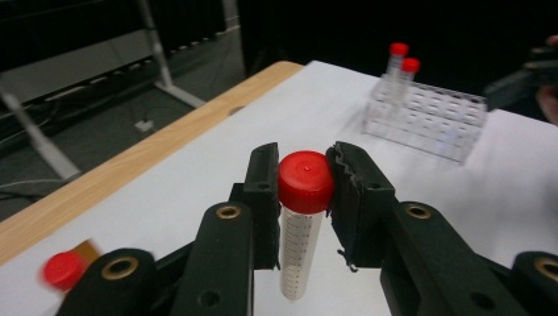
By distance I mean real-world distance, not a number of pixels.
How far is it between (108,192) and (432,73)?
3.192 feet

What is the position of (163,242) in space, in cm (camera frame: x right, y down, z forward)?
(-13.0, 9.7, 32.4)

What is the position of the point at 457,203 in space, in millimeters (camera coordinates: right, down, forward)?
(226, 57, 357)

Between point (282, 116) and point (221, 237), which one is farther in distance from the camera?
point (282, 116)

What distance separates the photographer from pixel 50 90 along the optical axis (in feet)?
4.552

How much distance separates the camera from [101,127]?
155.3 centimetres

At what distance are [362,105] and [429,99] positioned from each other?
133 mm

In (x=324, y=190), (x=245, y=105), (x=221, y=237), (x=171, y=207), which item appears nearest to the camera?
(x=221, y=237)

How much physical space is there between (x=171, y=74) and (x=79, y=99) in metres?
0.588

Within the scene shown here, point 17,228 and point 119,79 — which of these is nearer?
point 17,228

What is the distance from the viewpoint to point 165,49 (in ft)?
7.066

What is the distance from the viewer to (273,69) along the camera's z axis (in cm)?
70.1

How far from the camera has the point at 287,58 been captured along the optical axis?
1.525 metres

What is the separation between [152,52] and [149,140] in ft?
4.595

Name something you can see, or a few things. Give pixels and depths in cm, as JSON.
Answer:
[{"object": "tube", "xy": [299, 244], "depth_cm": 10.5}]

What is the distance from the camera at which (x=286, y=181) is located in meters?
0.089

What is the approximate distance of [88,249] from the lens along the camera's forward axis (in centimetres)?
22.5

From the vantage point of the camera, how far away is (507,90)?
25.5cm
